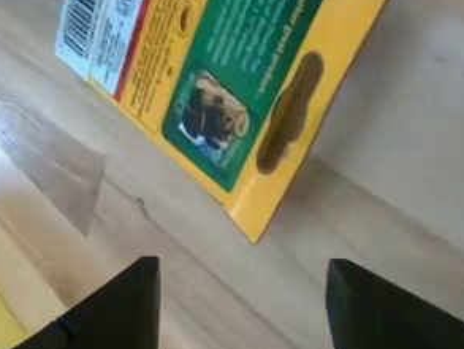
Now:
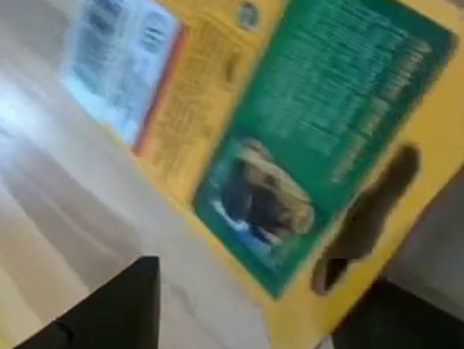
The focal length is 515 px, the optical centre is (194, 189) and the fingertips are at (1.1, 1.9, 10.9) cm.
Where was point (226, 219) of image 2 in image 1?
[187, 137]
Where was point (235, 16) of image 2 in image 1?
out of view
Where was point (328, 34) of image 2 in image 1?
out of view
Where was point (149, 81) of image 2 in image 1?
[124, 39]
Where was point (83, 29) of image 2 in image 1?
[71, 5]
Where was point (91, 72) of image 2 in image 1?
[78, 39]
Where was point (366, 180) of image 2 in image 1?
[282, 85]
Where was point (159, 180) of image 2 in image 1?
[135, 116]
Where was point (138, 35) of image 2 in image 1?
[114, 4]
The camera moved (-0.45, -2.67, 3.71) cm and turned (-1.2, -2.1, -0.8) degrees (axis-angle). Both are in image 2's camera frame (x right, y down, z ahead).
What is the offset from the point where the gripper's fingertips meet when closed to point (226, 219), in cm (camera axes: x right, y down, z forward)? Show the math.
Match in image 1: (187, 137)
Lens distortion: small
Without the rotation = (187, 137) rotated by (1.2, 2.1, 0.8) degrees = (207, 126)
Shift in y = 126 - 219 = -93 px
Pixels from centre = 126 - 189 = -63 px
Depth = (focal length × move down - pixels from centre × move ahead) / shift = (515 × (-2.67) - (-63) × 3.71) / (-93) = (-1375.05 - (-233.73)) / (-93) = -1141.32 / (-93) = 12.3 cm
Right of the camera = (x - centre x) × depth / focal length = (226 - 194) × 12.3 / 515 = 0.8 cm
Down from the camera = (y - centre y) × depth / focal length = (219 - 189) × 12.3 / 515 = 0.7 cm
From the fingertips = (right, down, depth) - fingertips = (0.8, 0.7, 12.3) - (1.1, 1.9, 10.9) = (-0.3, -1.2, 1.4) cm
Would closing now pinch that exact spot? no
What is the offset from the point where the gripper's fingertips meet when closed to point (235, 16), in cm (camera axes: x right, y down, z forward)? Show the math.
Match in image 1: out of view, so can't triangulate
Estimated depth ≈ 10.8 cm
Right of the camera = (x - centre x) × depth / focal length = (235 - 194) × 10.8 / 515 = 0.9 cm
Down from the camera = (y - centre y) × depth / focal length = (16 - 189) × 10.8 / 515 = -3.6 cm
From the fingertips = (right, down, depth) - fingertips = (0.9, -3.6, 10.8) - (1.1, 1.9, 10.9) = (-0.2, -5.5, -0.1) cm
Would closing now pinch that exact spot? no
